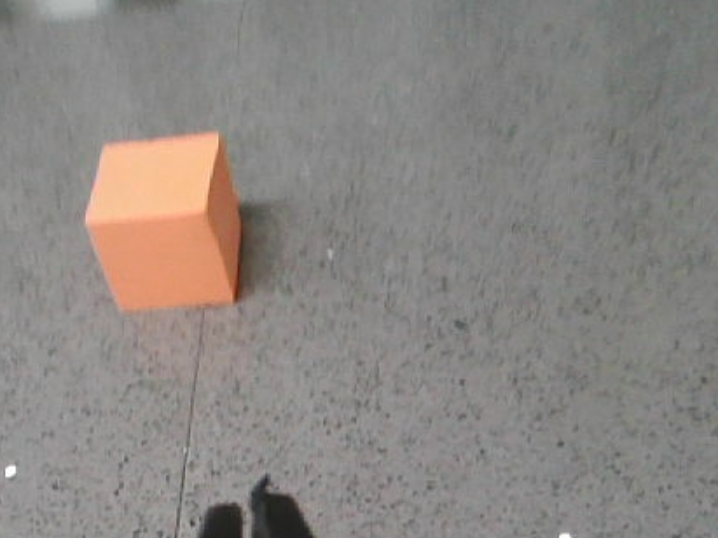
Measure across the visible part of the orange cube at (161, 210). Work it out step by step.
Actual size ≈ 8.5 cm
Edge pixels: (154, 138), (172, 308)
Size in the image = √((172 − 154)² + (308 − 138)²) = 171 px
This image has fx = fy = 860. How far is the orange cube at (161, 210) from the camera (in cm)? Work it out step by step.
Distance from the camera = focal length × actual size ÷ size in the image = 860 × 8.5 ÷ 171 = 42.7 cm
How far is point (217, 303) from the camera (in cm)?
43.1
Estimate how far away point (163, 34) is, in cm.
62.8
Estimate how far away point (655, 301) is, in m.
0.388
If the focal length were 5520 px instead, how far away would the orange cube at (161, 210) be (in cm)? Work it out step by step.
Distance from the camera = focal length × actual size ÷ size in the image = 5520 × 8.5 ÷ 171 = 274.4 cm
